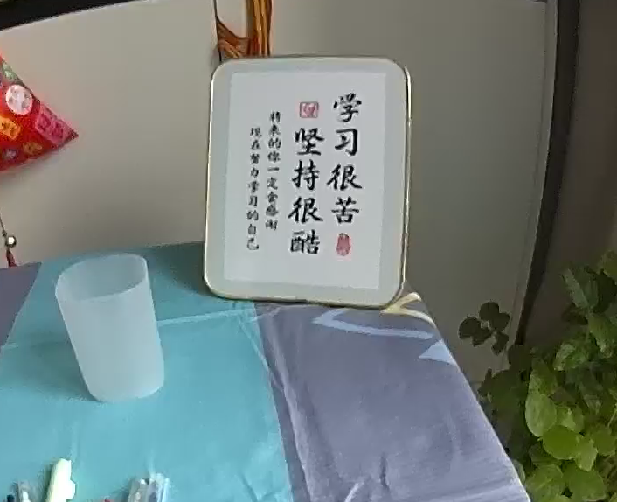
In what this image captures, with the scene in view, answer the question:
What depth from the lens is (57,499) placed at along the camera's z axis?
27.8 cm

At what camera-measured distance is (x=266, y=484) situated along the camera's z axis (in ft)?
1.03

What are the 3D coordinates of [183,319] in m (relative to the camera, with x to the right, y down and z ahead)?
(-0.116, 0.063, 0.488)

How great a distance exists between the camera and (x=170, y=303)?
20.26 inches

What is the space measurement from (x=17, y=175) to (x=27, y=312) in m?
0.35

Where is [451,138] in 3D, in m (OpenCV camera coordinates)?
(0.231, -0.186, 0.841)

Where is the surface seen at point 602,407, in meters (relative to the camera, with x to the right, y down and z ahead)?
(0.341, 0.161, 0.532)

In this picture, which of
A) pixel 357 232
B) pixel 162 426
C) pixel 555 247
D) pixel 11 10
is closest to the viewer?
pixel 162 426

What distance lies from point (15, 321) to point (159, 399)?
219 mm

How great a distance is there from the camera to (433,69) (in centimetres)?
78.8

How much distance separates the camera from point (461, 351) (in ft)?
3.35

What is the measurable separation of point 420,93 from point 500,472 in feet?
2.04

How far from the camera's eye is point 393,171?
1.607 ft

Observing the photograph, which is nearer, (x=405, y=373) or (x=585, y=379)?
(x=405, y=373)

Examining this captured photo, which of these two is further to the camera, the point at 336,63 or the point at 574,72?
the point at 574,72

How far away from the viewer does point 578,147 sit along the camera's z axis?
0.85 meters

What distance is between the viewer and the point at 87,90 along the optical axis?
0.72 m

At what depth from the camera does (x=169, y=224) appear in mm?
834

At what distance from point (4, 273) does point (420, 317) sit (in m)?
0.49

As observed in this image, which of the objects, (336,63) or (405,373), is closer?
(405,373)

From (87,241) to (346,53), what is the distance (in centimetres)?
49.9

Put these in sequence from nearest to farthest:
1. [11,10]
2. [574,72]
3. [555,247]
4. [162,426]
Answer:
[162,426], [11,10], [574,72], [555,247]

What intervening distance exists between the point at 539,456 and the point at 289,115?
463mm
